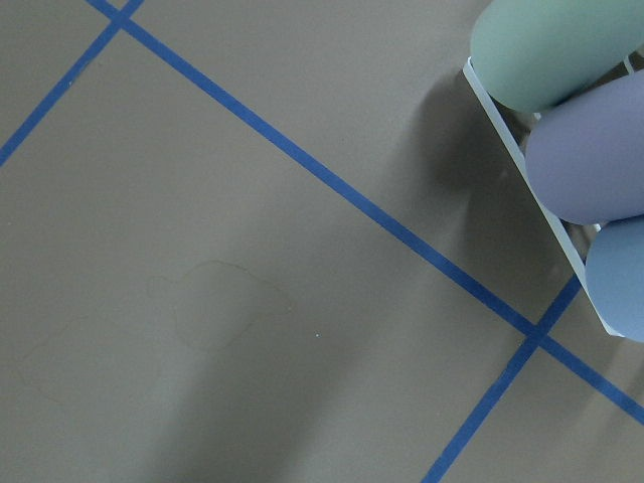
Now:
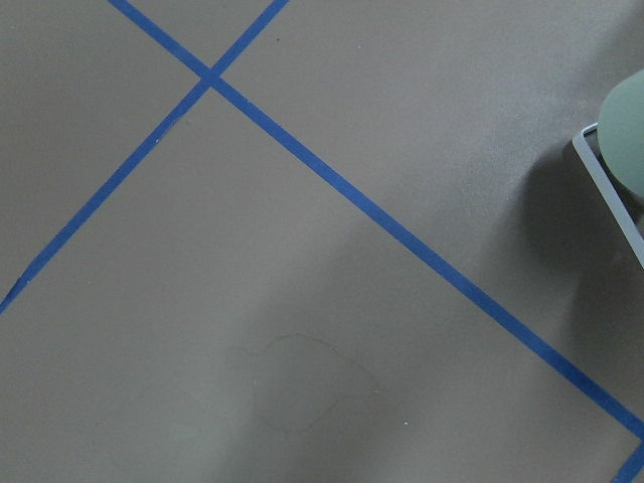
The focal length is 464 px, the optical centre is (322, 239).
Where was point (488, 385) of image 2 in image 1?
[390, 296]
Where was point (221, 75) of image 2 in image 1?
[131, 17]
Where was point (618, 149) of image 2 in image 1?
[486, 64]
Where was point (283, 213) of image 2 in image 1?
[196, 148]
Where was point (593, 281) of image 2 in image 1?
[482, 197]
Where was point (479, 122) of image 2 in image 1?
[378, 55]
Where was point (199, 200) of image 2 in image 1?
[114, 139]
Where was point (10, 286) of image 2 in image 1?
out of view
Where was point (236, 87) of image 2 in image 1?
[146, 28]
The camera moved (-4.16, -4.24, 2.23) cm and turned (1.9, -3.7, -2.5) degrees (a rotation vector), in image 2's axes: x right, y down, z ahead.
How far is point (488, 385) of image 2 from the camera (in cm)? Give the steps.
Same point in image 1: (390, 296)
Lens distortion: small
With the camera's turn undone = (390, 296) rotated by (-1.9, 3.7, 2.5) degrees = (418, 316)
Disparity in x = 418 - 488 = -70 px
Pixels from centre = 418 - 322 = 96 px
Depth = (focal length × move right - pixels from centre × move ahead) / disparity = (464 × (-4.16) - 96 × 2.23) / (-70) = (-1930.24 - 214.08) / (-70) = -2144.32 / (-70) = 30.6 cm
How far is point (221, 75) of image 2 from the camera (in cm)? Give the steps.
Same point in image 1: (131, 17)
Lens distortion: small
With the camera's turn undone = (131, 17) rotated by (-1.9, 3.7, 2.5) degrees = (177, 33)
Disparity in x = 177 - 221 = -44 px
Pixels from centre = 177 - 322 = -145 px
Depth = (focal length × move right - pixels from centre × move ahead) / disparity = (464 × (-4.16) - (-145) × 2.23) / (-44) = (-1930.24 - (-323.35)) / (-44) = -1606.89 / (-44) = 36.5 cm
